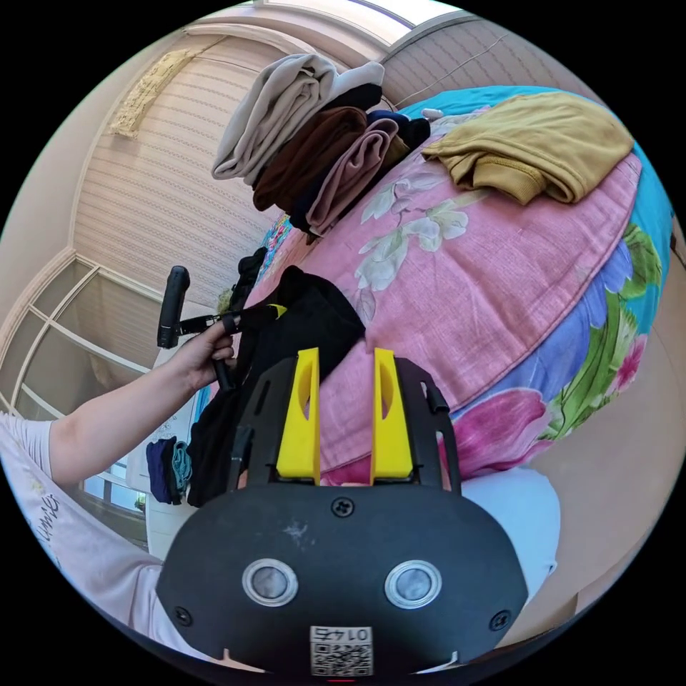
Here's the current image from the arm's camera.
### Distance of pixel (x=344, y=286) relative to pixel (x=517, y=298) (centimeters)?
19.5 cm.

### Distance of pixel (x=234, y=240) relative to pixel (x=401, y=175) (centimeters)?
197.8 cm.

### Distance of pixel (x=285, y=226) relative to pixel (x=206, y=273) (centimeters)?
144.6 cm.

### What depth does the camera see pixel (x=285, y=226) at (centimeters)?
93.1 cm.

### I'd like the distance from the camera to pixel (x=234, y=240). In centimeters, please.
162.6 cm.

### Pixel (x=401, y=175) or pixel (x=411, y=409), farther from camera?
Pixel (x=401, y=175).

